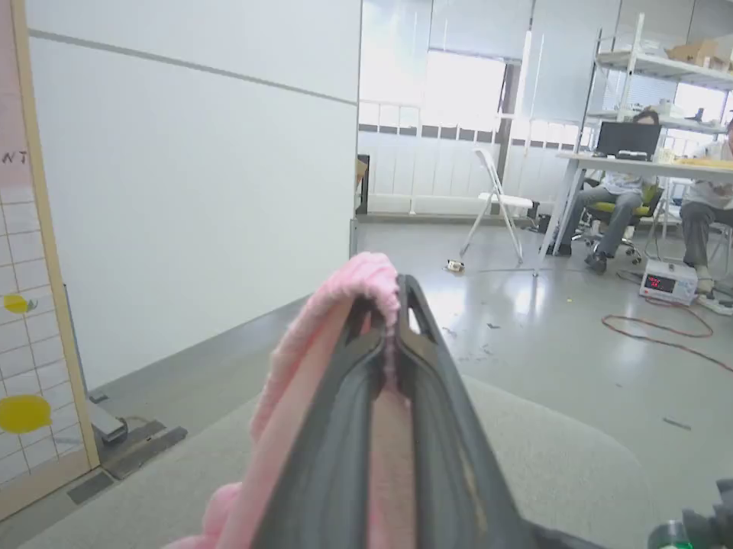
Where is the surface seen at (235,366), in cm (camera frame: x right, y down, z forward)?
(-42.6, 29.8, 123.3)

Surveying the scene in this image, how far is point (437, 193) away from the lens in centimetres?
373.1

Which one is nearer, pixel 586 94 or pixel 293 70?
pixel 293 70

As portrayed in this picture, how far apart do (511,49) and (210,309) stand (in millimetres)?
3542

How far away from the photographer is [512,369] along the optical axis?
4.389ft

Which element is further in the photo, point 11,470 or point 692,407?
point 692,407

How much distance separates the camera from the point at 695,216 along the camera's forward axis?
89.25 inches

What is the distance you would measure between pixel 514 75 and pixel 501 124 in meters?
0.444

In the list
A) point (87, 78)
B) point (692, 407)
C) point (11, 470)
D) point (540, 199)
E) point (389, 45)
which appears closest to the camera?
point (11, 470)

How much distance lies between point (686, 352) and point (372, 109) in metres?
3.013

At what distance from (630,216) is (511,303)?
1.388 m

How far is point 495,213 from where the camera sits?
385.2cm

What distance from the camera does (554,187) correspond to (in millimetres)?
3729

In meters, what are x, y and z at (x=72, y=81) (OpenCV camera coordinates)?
(-0.613, -0.404, 0.753)

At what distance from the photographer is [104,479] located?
0.801 metres

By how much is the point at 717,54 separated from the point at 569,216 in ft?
6.102

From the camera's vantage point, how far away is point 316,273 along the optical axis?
1582 millimetres

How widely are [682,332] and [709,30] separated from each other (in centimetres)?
347.1

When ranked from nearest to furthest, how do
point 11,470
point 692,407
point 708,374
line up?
point 11,470
point 692,407
point 708,374

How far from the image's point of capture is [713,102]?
3.105m

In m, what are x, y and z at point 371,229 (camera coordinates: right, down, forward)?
(0.041, -0.386, 3.162)

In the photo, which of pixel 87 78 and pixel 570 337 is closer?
pixel 87 78

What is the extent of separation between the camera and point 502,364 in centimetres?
136.3
